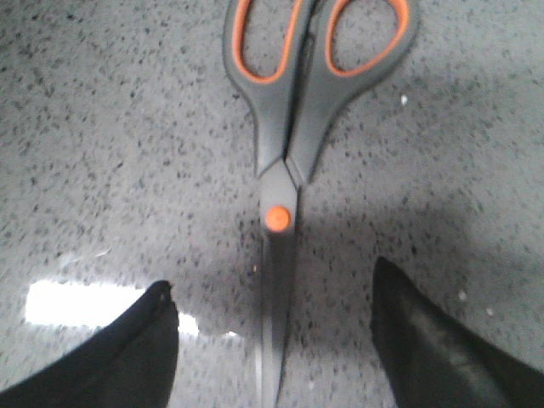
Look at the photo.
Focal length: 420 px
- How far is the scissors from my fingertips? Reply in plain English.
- About 0.082 m.
